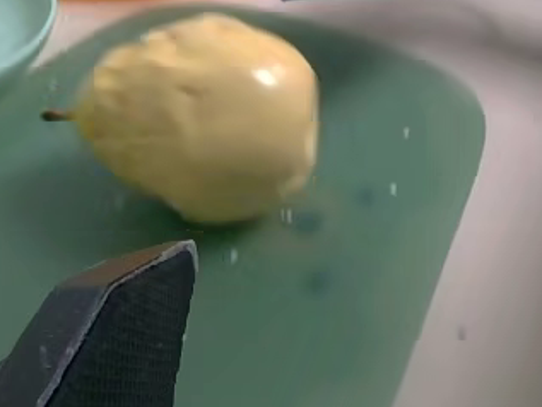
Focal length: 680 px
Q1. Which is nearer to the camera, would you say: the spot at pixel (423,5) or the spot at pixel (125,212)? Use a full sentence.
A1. In this photo, of the spot at pixel (423,5) and the spot at pixel (125,212), the one closer to the camera is the spot at pixel (125,212).

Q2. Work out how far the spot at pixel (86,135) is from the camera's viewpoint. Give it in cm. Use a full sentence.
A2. The scene depth at the spot at pixel (86,135) is 23.6 cm.

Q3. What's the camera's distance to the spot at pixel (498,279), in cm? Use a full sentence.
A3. As far as I can tell, the spot at pixel (498,279) is 24.6 cm from the camera.

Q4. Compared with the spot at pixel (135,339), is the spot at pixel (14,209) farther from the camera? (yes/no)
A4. yes

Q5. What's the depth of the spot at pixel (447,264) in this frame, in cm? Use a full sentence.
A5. The camera is separated from the spot at pixel (447,264) by 25.0 cm.

